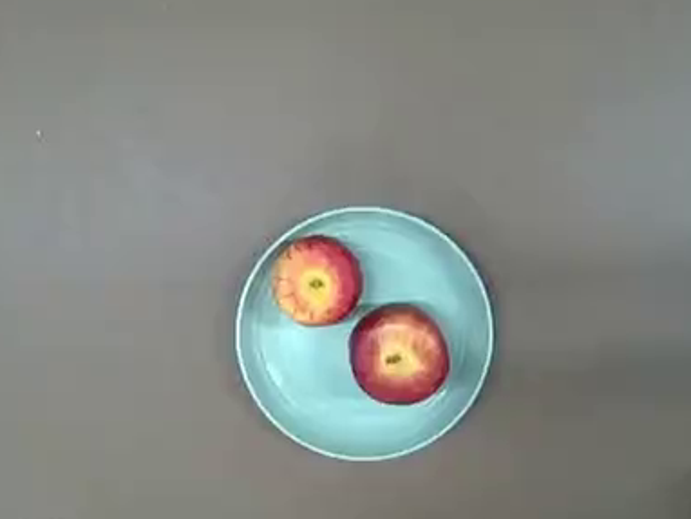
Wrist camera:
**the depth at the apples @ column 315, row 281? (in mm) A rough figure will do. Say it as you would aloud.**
five hundred nine millimetres

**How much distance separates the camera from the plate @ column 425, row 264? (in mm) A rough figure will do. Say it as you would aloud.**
five hundred fifty-seven millimetres

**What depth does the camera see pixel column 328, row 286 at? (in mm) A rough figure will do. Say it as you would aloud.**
five hundred nine millimetres

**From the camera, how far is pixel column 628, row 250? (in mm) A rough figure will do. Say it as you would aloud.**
five hundred sixty-five millimetres

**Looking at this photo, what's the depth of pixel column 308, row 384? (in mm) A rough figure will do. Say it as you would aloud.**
five hundred sixty-two millimetres

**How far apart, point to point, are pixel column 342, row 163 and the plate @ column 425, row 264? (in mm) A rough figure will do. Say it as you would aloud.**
one hundred four millimetres

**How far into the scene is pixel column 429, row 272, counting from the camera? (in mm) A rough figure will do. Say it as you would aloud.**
five hundred fifty-eight millimetres

